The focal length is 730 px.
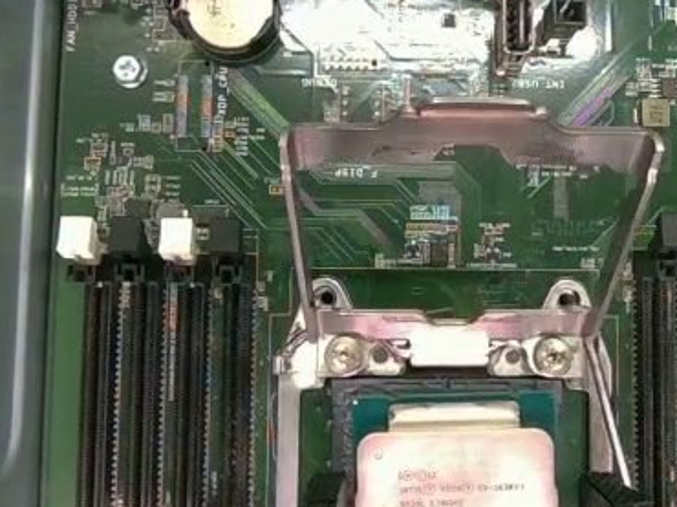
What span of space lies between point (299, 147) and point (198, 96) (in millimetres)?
27

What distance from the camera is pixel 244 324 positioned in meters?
0.17

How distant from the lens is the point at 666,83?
16.3 cm

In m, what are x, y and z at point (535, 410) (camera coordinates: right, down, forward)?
(0.043, 0.035, 0.158)

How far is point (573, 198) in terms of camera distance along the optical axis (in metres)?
0.17

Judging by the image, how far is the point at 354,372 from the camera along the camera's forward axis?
16.1cm

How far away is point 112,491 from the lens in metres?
0.17

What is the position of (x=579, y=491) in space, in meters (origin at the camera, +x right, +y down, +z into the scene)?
(0.051, 0.050, 0.150)

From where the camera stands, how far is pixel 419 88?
16.9cm

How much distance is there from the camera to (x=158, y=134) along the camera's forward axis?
17.3 centimetres

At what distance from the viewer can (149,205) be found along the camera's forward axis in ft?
0.56

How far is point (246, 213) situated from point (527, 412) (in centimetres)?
7.8

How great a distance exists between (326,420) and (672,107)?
4.29 inches

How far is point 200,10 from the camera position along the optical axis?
0.550 ft

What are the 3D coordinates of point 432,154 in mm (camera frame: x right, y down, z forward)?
(22, -23, 168)

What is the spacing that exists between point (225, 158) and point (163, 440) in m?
0.07
